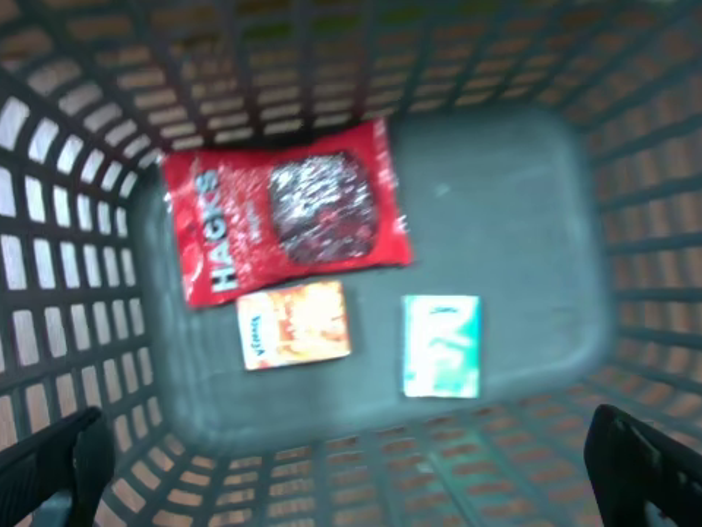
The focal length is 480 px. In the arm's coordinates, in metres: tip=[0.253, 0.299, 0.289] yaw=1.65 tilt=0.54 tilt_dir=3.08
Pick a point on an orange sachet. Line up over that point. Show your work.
Orange sachet: at (294, 325)
Going straight down, the gripper lands at: (320, 336)
Error right in the image ≈ -0.017 m
Error up in the image ≈ 0.008 m
Image right, in the arm's axes = (cos(yaw), sin(yaw)) = (cos(1.65), sin(1.65)) = (-0.079, 0.997)
Image up, in the arm's axes = (-sin(yaw), cos(yaw)) = (-0.997, -0.079)
Move = error right · image right + error up · image up = -0.017 · (-0.079, 0.997) + 0.008 · (-0.997, -0.079) = (-0.007, -0.018) m
Target = tip + move = (0.253, 0.299) + (-0.007, -0.018) = (0.246, 0.281) m
Length of the move = √((-0.007)² + (-0.018)²) = 0.019 m
Lined up before moving (within 0.02 m)? 0.019 < 0.02, so yes
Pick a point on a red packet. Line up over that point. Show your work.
Red packet: at (284, 212)
Going straight down, the gripper lands at: (320, 336)
Error right in the image ≈ -0.026 m
Error up in the image ≈ 0.087 m
Image right, in the arm's axes = (cos(yaw), sin(yaw)) = (cos(1.65), sin(1.65)) = (-0.079, 0.997)
Image up, in the arm's axes = (-sin(yaw), cos(yaw)) = (-0.997, -0.079)
Move = error right · image right + error up · image up = -0.026 · (-0.079, 0.997) + 0.087 · (-0.997, -0.079) = (-0.085, -0.033) m
Target = tip + move = (0.253, 0.299) + (-0.085, -0.033) = (0.168, 0.266) m
Length of the move = √((-0.085)² + (-0.033)²) = 0.091 m
Lined up before moving (within 0.02 m)? 0.091 ≥ 0.02, so no
